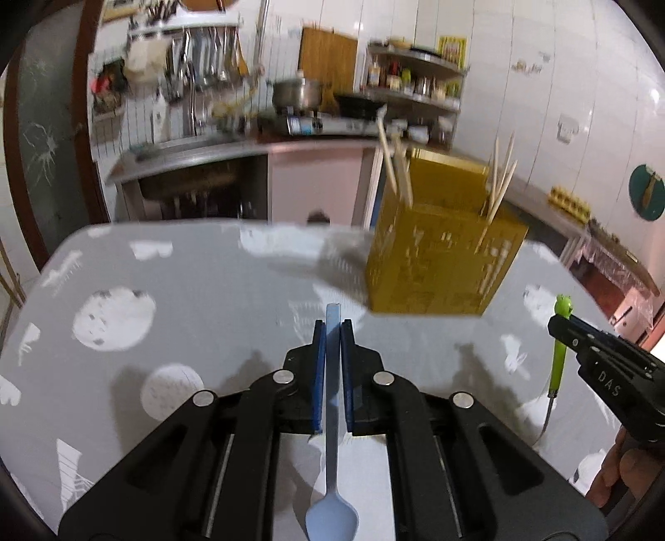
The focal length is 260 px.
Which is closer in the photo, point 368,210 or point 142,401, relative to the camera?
point 142,401

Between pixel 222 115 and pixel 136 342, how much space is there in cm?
130.2

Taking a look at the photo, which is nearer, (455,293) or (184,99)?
(455,293)

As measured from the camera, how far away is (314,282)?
0.30 m

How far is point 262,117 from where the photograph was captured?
110.1 centimetres

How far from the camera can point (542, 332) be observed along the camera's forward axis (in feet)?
0.87

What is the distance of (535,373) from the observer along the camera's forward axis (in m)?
0.21

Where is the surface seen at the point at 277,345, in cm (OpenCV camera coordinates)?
(-5.1, 7.4, 22.7)

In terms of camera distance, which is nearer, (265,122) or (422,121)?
(265,122)

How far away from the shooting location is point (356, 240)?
36.9 centimetres

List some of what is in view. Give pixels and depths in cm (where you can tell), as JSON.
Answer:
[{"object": "yellow perforated utensil holder", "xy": [440, 250], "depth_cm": 22.8}, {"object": "table", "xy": [207, 291], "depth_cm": 26.4}, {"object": "light blue spoon", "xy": [332, 416]}, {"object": "sink", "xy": [187, 146], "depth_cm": 86.0}]

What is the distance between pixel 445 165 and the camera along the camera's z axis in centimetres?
24.9

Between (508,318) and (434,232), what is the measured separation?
0.19 m

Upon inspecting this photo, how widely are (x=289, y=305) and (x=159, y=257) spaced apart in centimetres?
20.0

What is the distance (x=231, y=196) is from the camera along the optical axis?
129.4cm

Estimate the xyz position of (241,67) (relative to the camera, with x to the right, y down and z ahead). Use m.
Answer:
(-0.474, -1.026, 0.981)

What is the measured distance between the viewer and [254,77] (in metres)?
1.07

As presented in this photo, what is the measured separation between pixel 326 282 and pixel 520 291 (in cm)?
31.5
